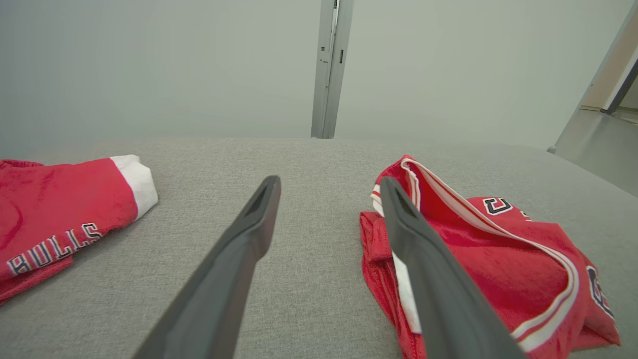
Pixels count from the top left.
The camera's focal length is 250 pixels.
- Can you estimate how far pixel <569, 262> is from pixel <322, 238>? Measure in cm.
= 19.2
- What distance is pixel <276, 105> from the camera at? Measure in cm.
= 70.5
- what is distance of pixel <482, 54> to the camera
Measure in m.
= 0.719
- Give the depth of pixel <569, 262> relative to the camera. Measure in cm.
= 16.9
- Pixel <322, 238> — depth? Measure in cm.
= 24.7
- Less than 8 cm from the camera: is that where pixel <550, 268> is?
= no
